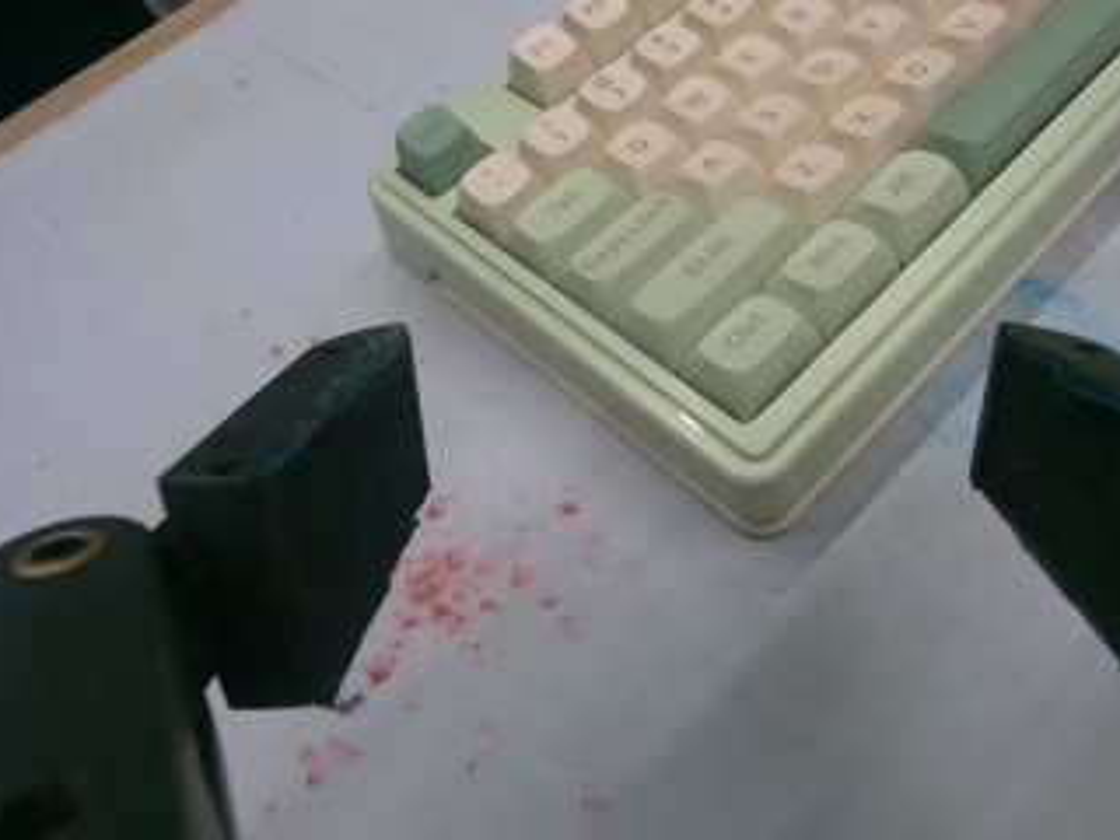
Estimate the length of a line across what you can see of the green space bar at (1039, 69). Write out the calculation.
Actual size ~ 1.7 cm
Edges: (1016, 46), (1070, 101)
Apparent size = sqrt((1070 - 1016)**2 + (101 - 46)**2) = 77 px
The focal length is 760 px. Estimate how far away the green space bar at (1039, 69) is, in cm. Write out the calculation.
Depth = focal length * actual size / apparent size = 760 * 1.7 / 77 = 16.8 cm
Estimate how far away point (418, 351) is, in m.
0.201
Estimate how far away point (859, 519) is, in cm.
14.6
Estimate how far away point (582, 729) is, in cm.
13.7
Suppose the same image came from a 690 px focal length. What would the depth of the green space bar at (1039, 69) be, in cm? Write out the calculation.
Depth = focal length * actual size / apparent size = 690 * 1.7 / 77 = 15.2 cm
